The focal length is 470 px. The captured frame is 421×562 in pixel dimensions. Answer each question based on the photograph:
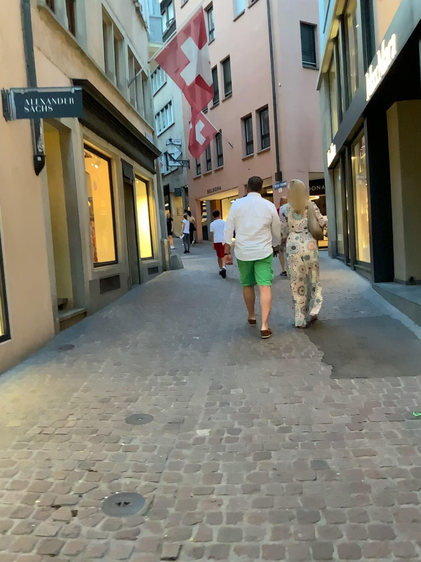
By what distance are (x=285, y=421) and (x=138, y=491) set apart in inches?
42.4

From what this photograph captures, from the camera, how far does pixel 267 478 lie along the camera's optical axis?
2.36 m

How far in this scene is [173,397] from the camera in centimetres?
358

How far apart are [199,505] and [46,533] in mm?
691

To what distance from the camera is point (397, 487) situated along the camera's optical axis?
2168 millimetres

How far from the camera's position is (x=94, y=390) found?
382 centimetres

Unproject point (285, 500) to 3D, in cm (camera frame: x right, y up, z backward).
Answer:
(35, -105, -216)

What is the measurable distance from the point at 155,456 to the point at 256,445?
0.59 meters

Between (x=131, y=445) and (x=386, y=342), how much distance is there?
8.92 feet

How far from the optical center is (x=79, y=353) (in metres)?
4.98

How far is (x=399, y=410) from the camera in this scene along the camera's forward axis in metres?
2.97

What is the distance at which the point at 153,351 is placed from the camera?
4910 millimetres

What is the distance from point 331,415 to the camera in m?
3.02

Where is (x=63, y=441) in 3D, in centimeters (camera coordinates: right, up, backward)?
(-92, -105, -293)

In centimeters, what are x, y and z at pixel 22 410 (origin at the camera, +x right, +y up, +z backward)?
(-141, -102, -349)

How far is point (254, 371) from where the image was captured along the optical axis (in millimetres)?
4062
